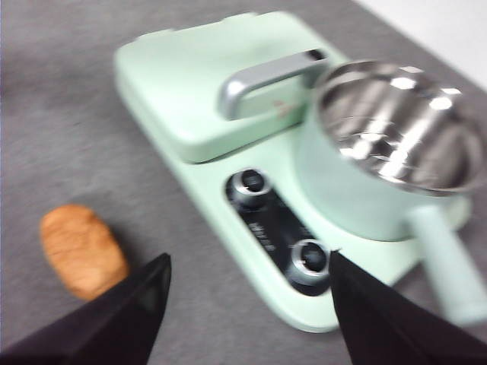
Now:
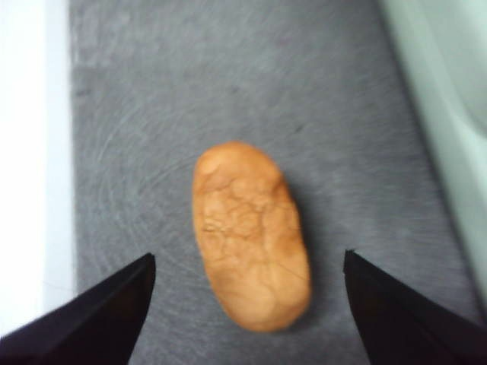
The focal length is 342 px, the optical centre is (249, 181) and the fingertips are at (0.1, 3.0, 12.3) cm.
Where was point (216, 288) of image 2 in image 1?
[67, 282]
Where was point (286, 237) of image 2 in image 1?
[101, 240]
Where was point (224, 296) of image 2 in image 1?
[73, 283]
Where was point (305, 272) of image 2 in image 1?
[118, 253]
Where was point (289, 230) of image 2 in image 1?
[102, 236]
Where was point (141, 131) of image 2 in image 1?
out of view
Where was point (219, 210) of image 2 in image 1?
[59, 241]
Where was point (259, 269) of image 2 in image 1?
[89, 261]
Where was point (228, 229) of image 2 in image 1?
[67, 248]
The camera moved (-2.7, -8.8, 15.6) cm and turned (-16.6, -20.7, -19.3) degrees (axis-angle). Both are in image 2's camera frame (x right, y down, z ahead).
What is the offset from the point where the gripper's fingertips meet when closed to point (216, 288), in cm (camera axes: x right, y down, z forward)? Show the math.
In image 1: (67, 282)
Lens distortion: small
With the camera's turn undone = (67, 282) rotated by (16.6, 20.7, 19.3) degrees = (202, 138)
Parallax in y = 138 - 288 = -150 px
Pixels from centre = 138 - 181 = -43 px
Depth = (focal length × move down - pixels from centre × move ahead) / parallax = (342 × (-8.8) - (-43) × 15.6) / (-150) = (-3009.6 - (-670.8)) / (-150) = -2338.8 / (-150) = 15.6 cm
Right of the camera = (x - centre x) × depth / focal length = (216 - 249) × 15.6 / 342 = -1.5 cm
Down from the camera = (y - centre y) × depth / focal length = (288 - 181) × 15.6 / 342 = 4.9 cm
From the fingertips = (right, down, depth) - fingertips = (-1.5, 4.9, 15.6) - (0.1, 3.0, 12.3) = (-1.6, 1.9, 3.3) cm
Is that point where the fingertips would close? no
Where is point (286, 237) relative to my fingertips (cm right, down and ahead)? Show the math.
In image 1: (101, 240)
Lens distortion: small
With the camera's turn undone = (101, 240) rotated by (16.6, 20.7, 19.3) degrees = (237, 112)
Parallax in y = 112 - 237 = -125 px
Pixels from centre = 112 - 181 = -69 px
Depth = (focal length × move down - pixels from centre × move ahead) / parallax = (342 × (-8.8) - (-69) × 15.6) / (-125) = (-3009.6 - (-1076.4)) / (-125) = -1933.2 / (-125) = 15.5 cm
Right of the camera = (x - centre x) × depth / focal length = (286 - 249) × 15.5 / 342 = 1.7 cm
Down from the camera = (y - centre y) × depth / focal length = (237 - 181) × 15.5 / 342 = 2.5 cm
From the fingertips = (right, down, depth) - fingertips = (1.7, 2.5, 15.5) - (0.1, 3.0, 12.3) = (1.6, -0.5, 3.2) cm
Is that point where the fingertips would close? no
